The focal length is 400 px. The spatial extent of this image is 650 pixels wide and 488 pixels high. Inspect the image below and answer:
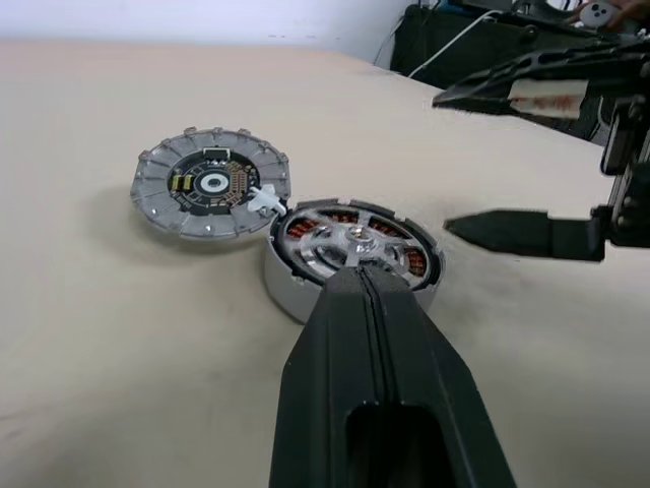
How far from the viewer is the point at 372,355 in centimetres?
6.5

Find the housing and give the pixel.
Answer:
(349, 255)

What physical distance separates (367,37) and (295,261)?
3.121ft

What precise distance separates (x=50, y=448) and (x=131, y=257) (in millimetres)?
104

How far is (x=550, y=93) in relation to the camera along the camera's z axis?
0.169 meters

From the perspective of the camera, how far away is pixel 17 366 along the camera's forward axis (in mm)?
149

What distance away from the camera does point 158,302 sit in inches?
7.38

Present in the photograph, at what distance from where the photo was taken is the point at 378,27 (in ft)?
3.228

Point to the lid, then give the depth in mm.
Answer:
(209, 184), 229 mm

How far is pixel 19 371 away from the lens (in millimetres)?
147

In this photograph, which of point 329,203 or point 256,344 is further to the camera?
point 329,203

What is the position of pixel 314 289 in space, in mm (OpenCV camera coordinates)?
(-4, 19, 176)

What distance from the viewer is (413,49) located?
3.261 feet

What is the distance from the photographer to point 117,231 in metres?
0.227

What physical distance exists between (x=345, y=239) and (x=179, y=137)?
0.123 m

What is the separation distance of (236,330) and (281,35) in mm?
809

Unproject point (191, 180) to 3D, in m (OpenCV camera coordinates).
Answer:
(-0.076, -0.038, 0.229)

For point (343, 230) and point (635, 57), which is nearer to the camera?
point (635, 57)

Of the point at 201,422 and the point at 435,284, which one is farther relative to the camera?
the point at 435,284
